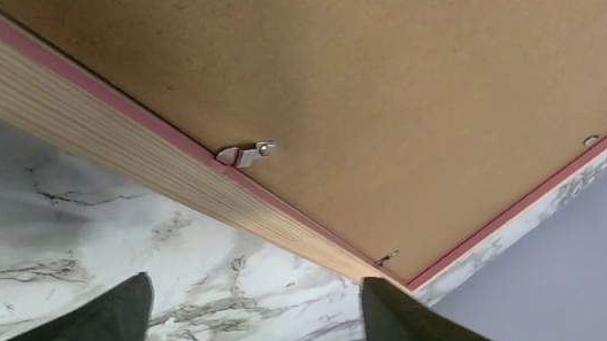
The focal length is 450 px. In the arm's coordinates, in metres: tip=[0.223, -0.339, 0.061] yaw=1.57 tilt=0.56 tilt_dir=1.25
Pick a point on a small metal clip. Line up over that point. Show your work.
Small metal clip: pixel (237, 156)
Spot straight below the gripper: (211, 202)
Gap right in the image ~ 0.013 m
Gap up in the image ~ 0.017 m
Image right, in the arm's axes = (cos(yaw), sin(yaw)) = (cos(1.57), sin(1.57)) = (0.001, 1.000)
Image up, in the arm's axes = (-sin(yaw), cos(yaw)) = (-1.000, 0.001)
Move = gap right * image right + gap up * image up = 0.013 * (0.001, 1.000) + 0.017 * (-1.000, 0.001) = (-0.017, 0.013) m
Target = tip + move = (0.223, -0.339) + (-0.017, 0.013) = (0.206, -0.326) m
Distance to move = sqrt((-0.017)**2 + 0.013**2) = 0.021 m
Lined up before the move (within 0.02 m)? 0.021 >= 0.02, so no
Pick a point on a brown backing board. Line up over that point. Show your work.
Brown backing board: pixel (428, 74)
Spot straight below the gripper: (211, 202)
Gap right in the image ~ 0.093 m
Gap up in the image ~ 0.018 m
Image right, in the arm's axes = (cos(yaw), sin(yaw)) = (cos(1.57), sin(1.57)) = (0.001, 1.000)
Image up, in the arm's axes = (-sin(yaw), cos(yaw)) = (-1.000, 0.001)
Move = gap right * image right + gap up * image up = 0.093 * (0.001, 1.000) + 0.018 * (-1.000, 0.001) = (-0.018, 0.093) m
Target = tip + move = (0.223, -0.339) + (-0.018, 0.093) = (0.205, -0.246) m
Distance to move = sqrt((-0.018)**2 + 0.093**2) = 0.095 m
Lined up before the move (within 0.02 m)? 0.095 >= 0.02, so no
